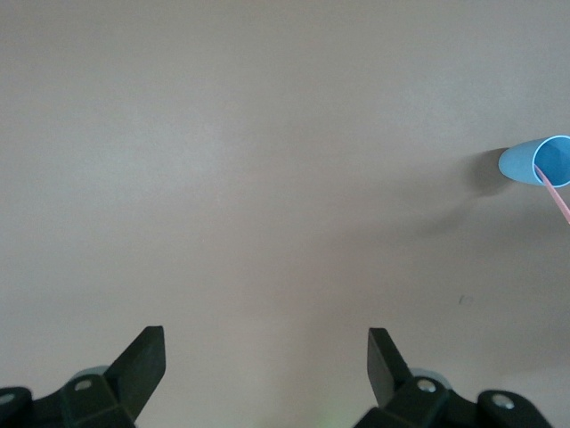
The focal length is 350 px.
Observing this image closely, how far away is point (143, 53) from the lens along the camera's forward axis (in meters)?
0.582

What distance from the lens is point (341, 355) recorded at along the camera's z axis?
66.9 centimetres

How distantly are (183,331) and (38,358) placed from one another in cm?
28.6

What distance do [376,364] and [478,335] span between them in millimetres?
652

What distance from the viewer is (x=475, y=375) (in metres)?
0.680

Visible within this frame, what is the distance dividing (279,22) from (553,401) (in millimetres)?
895

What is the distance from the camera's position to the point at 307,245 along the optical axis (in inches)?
25.02

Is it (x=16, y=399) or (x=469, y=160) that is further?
(x=469, y=160)

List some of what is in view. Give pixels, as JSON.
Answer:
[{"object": "cup", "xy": [536, 160]}]

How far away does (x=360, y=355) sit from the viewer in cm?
66.9

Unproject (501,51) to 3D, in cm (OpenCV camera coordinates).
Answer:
(37.0, -28.8, 59.1)

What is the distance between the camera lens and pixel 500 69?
596mm

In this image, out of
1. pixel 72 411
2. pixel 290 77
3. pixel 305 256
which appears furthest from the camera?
pixel 305 256

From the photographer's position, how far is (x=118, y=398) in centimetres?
11.4

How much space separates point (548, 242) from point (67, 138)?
2.940ft

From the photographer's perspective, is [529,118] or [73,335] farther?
[73,335]

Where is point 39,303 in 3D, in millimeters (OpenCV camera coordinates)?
(-467, 161, 643)

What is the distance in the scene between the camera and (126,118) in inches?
23.50
